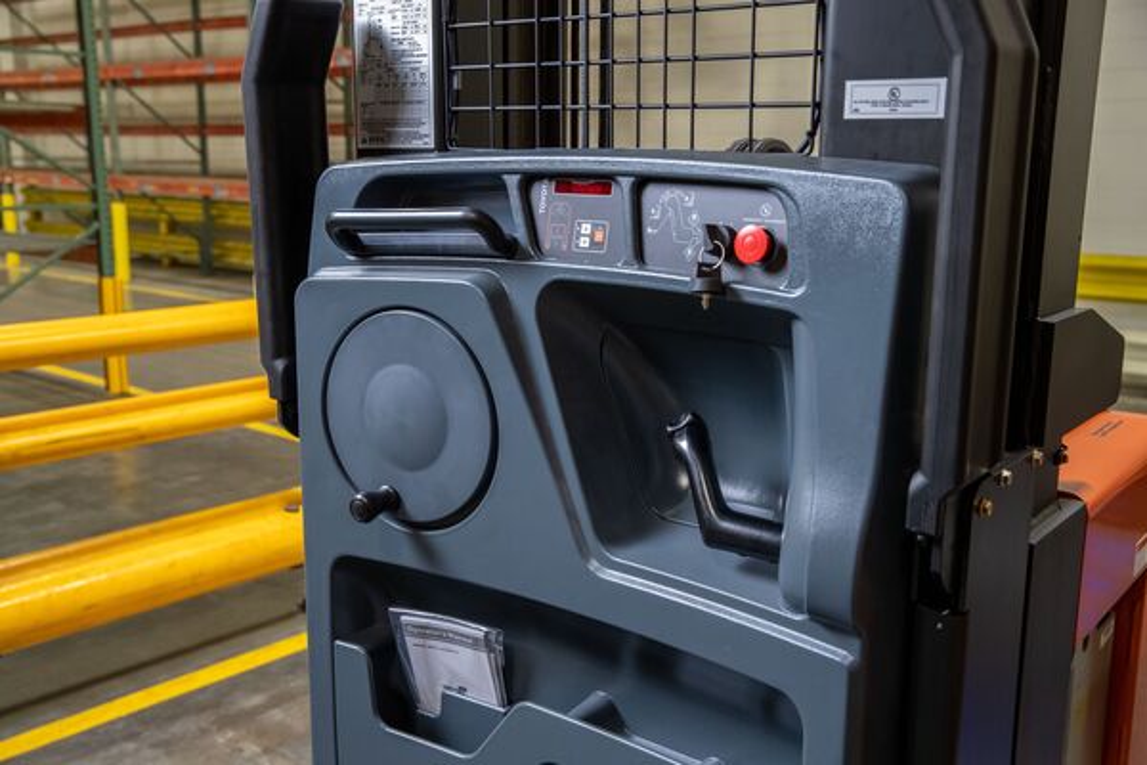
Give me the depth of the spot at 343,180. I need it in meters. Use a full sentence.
Looking through the camera, the spot at 343,180 is about 2.216m away.

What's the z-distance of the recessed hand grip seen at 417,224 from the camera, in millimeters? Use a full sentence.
Seen from the camera, the recessed hand grip seen at 417,224 lies at a depth of 2087mm.

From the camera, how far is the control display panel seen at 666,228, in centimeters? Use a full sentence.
The distance between the lens and the control display panel seen at 666,228 is 190.5cm.

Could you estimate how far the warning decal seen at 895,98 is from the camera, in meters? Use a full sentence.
Seen from the camera, the warning decal seen at 895,98 lies at a depth of 1.840m.

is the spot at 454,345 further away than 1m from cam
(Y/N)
Y

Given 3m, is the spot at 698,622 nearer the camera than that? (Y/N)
Y

